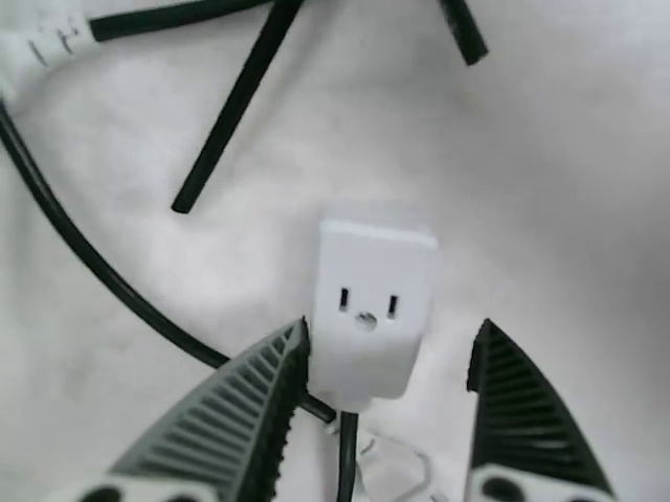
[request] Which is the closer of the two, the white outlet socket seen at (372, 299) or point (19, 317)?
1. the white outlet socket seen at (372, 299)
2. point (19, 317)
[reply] 1
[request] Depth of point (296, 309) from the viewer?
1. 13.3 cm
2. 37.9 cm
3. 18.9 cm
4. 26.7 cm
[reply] 1
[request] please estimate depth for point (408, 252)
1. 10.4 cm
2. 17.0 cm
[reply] 1
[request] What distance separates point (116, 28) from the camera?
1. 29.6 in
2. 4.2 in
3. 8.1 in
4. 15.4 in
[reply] 2
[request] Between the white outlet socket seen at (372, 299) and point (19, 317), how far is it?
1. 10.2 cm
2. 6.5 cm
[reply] 1
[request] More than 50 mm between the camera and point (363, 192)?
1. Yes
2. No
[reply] 1
